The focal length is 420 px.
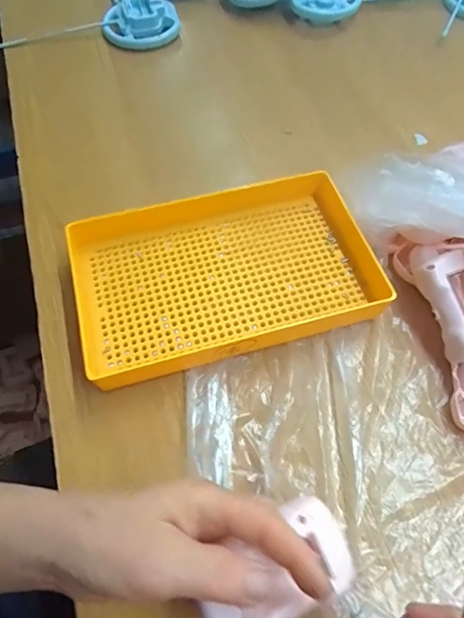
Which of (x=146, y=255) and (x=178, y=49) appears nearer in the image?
(x=146, y=255)

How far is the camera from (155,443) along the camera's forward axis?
315 mm

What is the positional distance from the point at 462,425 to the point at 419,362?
0.181 ft

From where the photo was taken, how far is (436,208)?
328 millimetres

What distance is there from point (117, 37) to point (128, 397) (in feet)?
1.626

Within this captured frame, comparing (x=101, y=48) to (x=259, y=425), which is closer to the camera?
(x=259, y=425)

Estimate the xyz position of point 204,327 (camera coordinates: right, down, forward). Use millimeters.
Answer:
(-23, 15, 350)

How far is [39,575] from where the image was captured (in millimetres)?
208

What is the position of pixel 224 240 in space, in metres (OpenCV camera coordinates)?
(-0.007, -0.063, 0.395)

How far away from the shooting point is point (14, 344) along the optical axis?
83.6 cm

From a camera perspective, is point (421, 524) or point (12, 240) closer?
point (421, 524)

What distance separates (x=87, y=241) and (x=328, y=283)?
21.7cm

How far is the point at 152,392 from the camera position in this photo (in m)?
0.335

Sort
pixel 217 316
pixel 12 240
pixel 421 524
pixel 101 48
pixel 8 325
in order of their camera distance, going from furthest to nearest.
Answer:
1. pixel 8 325
2. pixel 12 240
3. pixel 101 48
4. pixel 217 316
5. pixel 421 524

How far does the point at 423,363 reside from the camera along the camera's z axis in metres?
0.348

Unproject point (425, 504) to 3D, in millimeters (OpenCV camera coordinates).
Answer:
(137, 138, 300)

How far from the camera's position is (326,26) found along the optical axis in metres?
0.607

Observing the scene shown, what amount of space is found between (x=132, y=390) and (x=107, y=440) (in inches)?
1.67

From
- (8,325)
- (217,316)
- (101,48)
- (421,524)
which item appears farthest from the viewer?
(8,325)

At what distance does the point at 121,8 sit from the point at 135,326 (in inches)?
19.08

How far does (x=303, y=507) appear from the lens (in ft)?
0.787

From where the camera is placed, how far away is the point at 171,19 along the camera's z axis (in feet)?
1.883

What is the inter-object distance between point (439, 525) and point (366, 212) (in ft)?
0.809
